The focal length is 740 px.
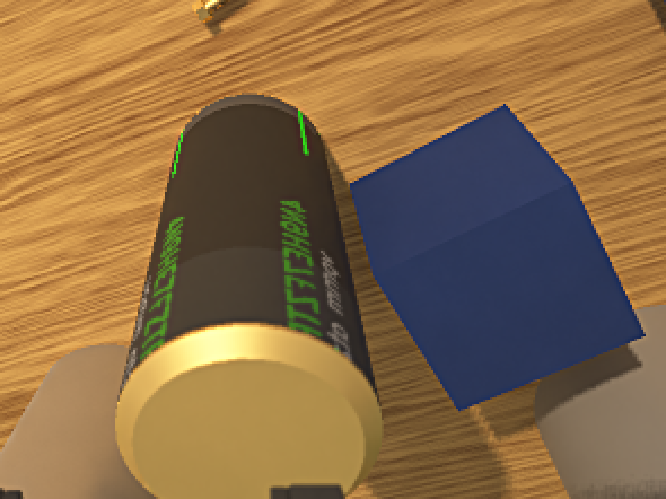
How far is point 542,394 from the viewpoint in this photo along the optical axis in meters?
0.322

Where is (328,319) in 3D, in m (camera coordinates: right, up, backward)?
(-0.002, -0.013, -0.150)

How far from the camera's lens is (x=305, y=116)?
24.9cm

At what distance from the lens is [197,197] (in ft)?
0.610

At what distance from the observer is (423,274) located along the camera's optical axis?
221mm

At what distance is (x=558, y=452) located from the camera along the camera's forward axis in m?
0.308

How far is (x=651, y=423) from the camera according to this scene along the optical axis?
0.271 metres

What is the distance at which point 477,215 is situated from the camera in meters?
0.219

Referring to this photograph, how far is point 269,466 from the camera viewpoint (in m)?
0.150

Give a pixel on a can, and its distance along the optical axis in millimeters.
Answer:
[247, 326], 137 millimeters

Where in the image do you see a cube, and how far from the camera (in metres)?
[491, 260], 0.221 metres
